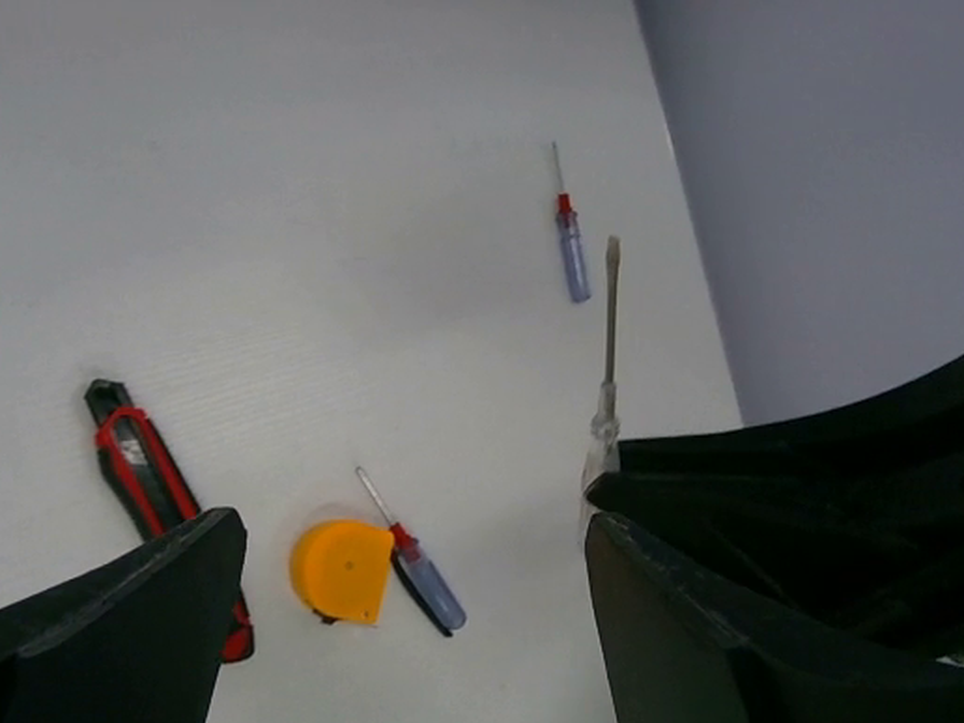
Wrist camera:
find the forward offset of the thin screwdriver at (x=423, y=580) from the fingertips along the gripper's pointing direction
Options: 9.4 in | 3.3 in | 5.6 in | 2.0 in
5.6 in
